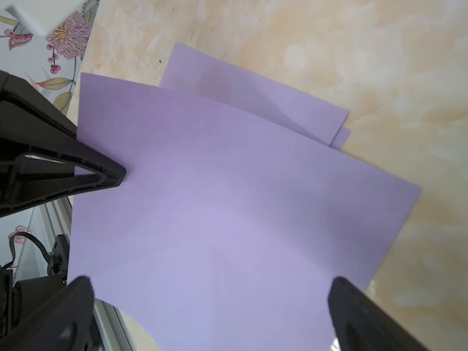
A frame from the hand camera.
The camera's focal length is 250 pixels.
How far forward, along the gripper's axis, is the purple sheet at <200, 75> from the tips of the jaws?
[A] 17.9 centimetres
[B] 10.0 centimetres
A
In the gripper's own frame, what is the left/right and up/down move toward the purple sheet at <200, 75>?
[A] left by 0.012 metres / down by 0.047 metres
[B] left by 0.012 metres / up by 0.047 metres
B
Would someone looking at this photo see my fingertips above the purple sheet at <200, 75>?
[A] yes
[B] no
B
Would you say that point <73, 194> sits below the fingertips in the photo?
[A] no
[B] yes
A
